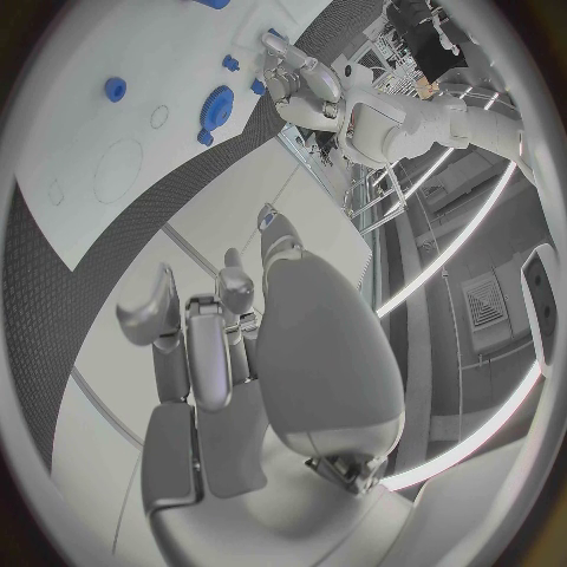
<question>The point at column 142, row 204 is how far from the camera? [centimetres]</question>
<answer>19.5 cm</answer>
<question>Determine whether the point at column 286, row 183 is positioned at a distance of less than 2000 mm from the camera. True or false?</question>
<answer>true</answer>
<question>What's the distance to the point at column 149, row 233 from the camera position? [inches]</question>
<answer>10.7 in</answer>
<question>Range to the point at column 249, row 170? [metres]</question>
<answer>1.070 m</answer>
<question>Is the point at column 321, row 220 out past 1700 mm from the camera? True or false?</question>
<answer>false</answer>
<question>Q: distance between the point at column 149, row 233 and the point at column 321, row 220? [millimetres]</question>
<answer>1256 mm</answer>
